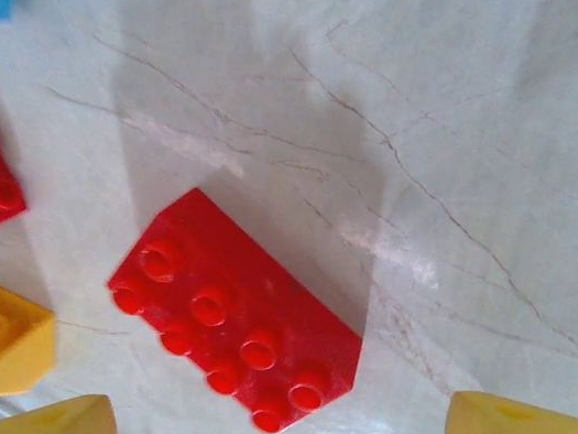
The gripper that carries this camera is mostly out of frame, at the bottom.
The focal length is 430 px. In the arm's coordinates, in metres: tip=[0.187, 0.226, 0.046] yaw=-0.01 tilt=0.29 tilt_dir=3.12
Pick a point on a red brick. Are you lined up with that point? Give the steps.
Red brick: at (233, 328)
Spot straight below the gripper: (297, 367)
Offset right in the image ~ -0.016 m
Offset up in the image ~ 0.008 m
Image right, in the arm's axes = (cos(yaw), sin(yaw)) = (cos(-0.01), sin(-0.01)) = (1.000, -0.010)
Image up, in the arm's axes = (-sin(yaw), cos(yaw)) = (0.010, 1.000)
Move = offset right * image right + offset up * image up = -0.016 * (1.000, -0.010) + 0.008 * (0.010, 1.000) = (-0.016, 0.008) m
Goal = tip + move = (0.187, 0.226) + (-0.016, 0.008) = (0.171, 0.234) m
Length of the move = sqrt((-0.016)**2 + 0.008**2) = 0.018 m
Lined up (within 0.02 m)? 0.018 < 0.02, so yes
